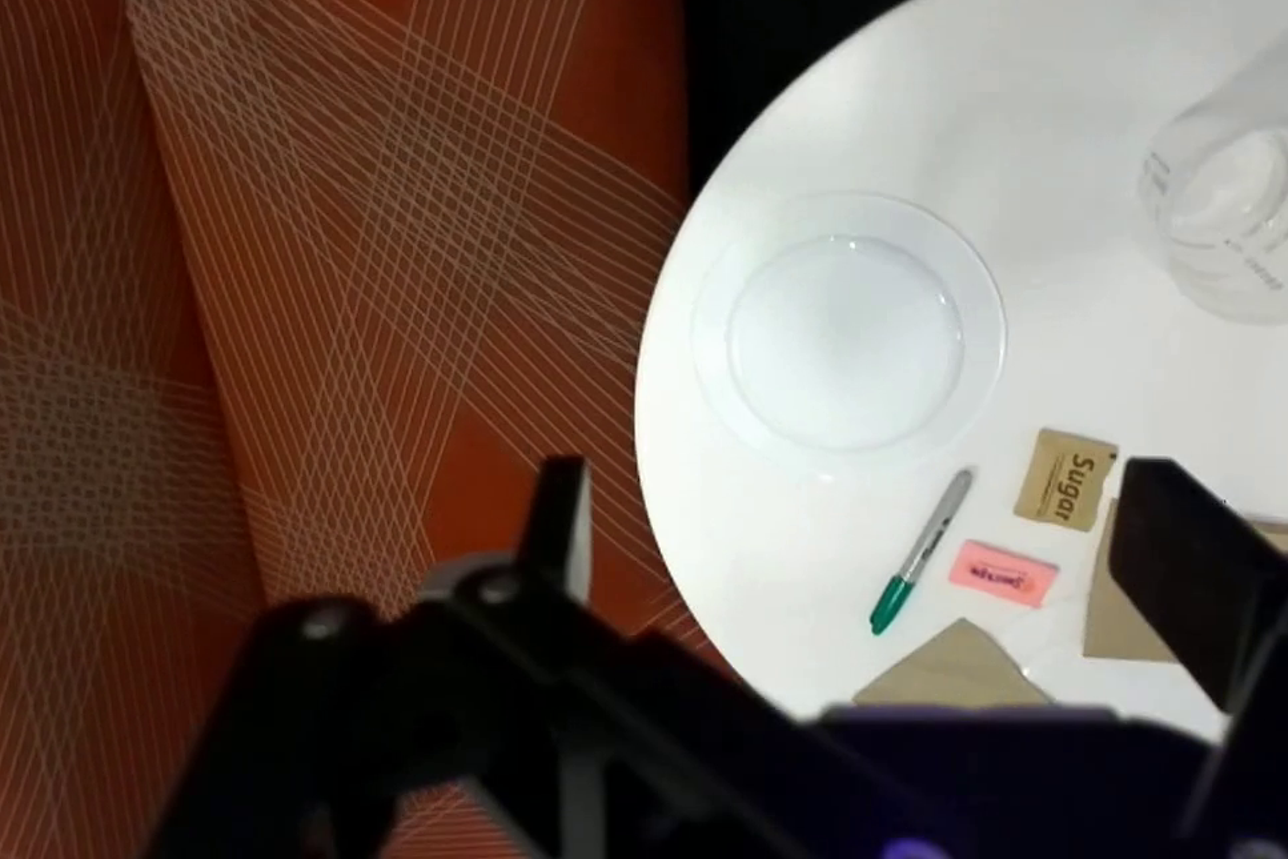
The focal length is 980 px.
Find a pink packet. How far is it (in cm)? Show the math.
Location: (1004, 574)
Endpoints: (955, 559), (1049, 588)
Size in the image = sqrt((1049 - 955)**2 + (588 - 559)**2) = 98 px
True size ~ 6.3 cm
Depth = focal length * true size / size in the image = 980 * 6.3 / 98 = 63.0 cm
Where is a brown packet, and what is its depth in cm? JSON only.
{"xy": [1064, 480], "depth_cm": 60.8}
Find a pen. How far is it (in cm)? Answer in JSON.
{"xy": [923, 548], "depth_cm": 64.3}
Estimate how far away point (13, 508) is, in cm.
79.2
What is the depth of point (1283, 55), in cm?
49.0
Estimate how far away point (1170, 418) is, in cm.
58.3
